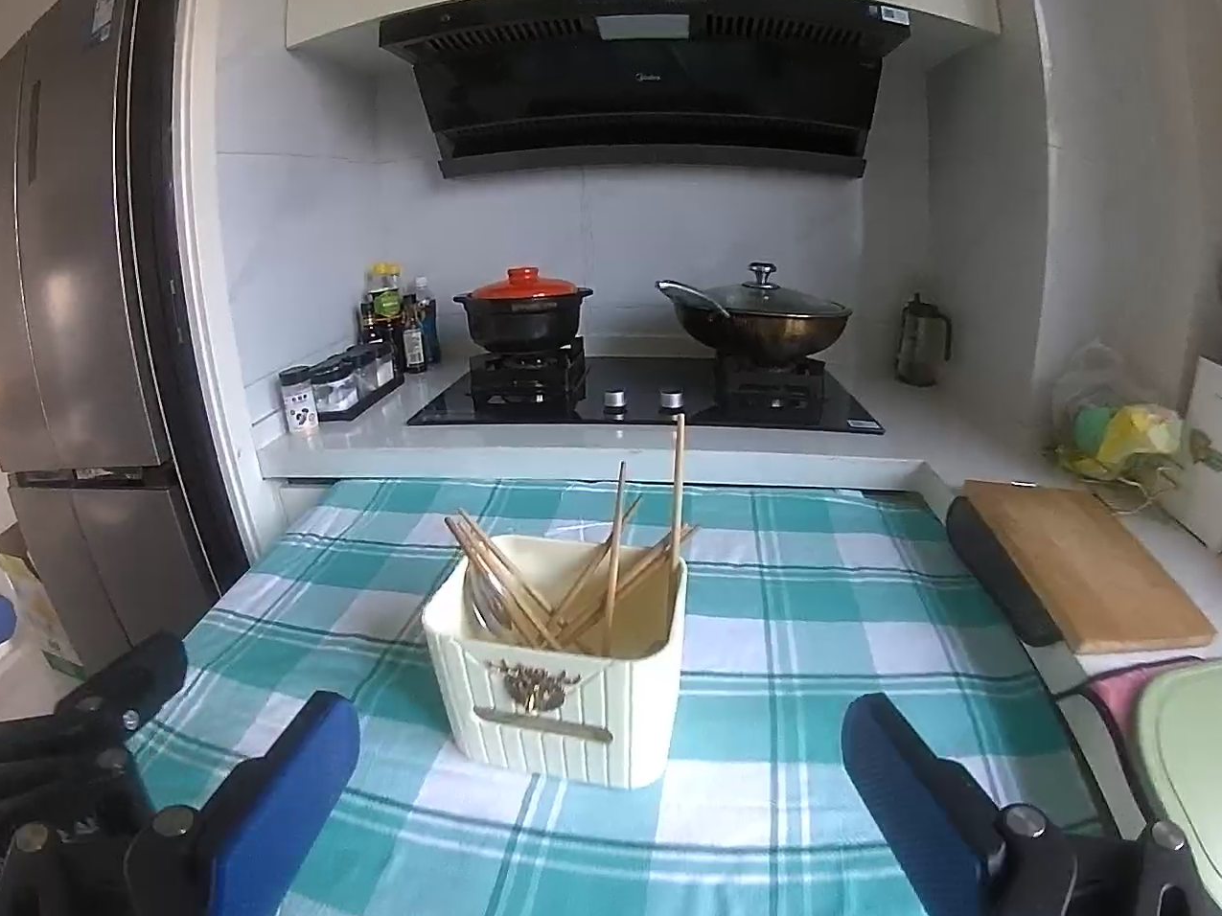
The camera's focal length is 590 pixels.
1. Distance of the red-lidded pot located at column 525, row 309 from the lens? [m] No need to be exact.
0.94 meters.
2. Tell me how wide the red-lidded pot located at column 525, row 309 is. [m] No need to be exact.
0.20 meters.
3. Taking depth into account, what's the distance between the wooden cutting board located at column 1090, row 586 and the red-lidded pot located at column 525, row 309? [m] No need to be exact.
0.90 meters.
